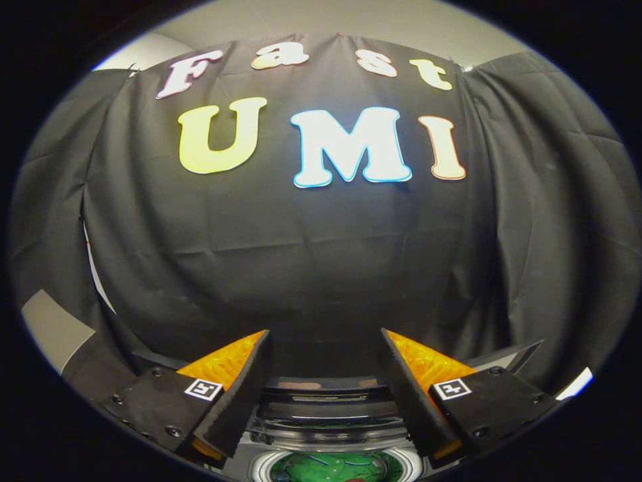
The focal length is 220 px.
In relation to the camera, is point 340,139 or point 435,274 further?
point 435,274

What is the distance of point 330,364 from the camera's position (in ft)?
2.436

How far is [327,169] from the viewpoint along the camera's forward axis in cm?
63.5

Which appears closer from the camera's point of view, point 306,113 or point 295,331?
point 306,113

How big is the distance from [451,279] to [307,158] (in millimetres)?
724

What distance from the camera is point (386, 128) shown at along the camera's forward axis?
1.994ft

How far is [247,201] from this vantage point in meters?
0.643

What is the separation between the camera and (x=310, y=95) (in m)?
0.606

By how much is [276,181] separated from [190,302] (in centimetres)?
58.2

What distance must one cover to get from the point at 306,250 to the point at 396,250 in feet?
0.950

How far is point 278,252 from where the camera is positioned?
662 mm

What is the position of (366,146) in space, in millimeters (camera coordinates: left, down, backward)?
(-140, -341, -621)

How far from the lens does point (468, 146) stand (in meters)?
0.662

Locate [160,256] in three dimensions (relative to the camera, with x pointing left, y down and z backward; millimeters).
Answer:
(579, 56, -636)

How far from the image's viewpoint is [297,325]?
702 millimetres

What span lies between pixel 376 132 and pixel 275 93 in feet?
1.314

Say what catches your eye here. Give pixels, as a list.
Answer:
- washing machine (328,408)
- pale wall (53,328)
